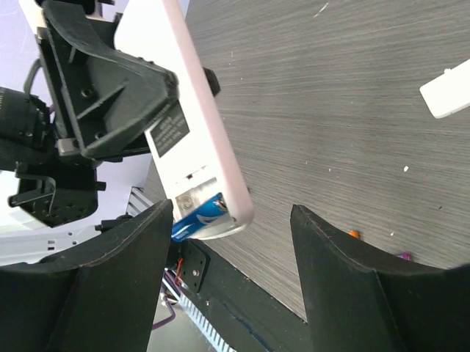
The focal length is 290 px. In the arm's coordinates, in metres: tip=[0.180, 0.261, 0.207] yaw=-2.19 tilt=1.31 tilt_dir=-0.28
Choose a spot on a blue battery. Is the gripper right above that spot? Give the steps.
Blue battery: at (213, 209)
Spot straight below the gripper: (230, 210)
Error right in the picture ≈ 0.006 m, ignoring height (the point only appears left of the landing spot because of the viewpoint)
Error up in the picture ≈ -0.002 m
Picture right, in the arm's axes = (cos(yaw), sin(yaw)) = (cos(-2.19), sin(-2.19)) = (-0.580, -0.814)
Picture up, in the arm's axes = (-sin(yaw), cos(yaw)) = (0.814, -0.580)
Move = error right * picture right + error up * picture up = 0.006 * (-0.580, -0.814) + (-0.002) * (0.814, -0.580) = (-0.005, -0.004) m
New position = tip + move = (0.180, 0.261) + (-0.005, -0.004) = (0.175, 0.257) m
Length of the move = sqrt((-0.005)^2 + (-0.004)^2) = 0.006 m
Lined up (within 0.02 m)? 0.006 < 0.02, so yes
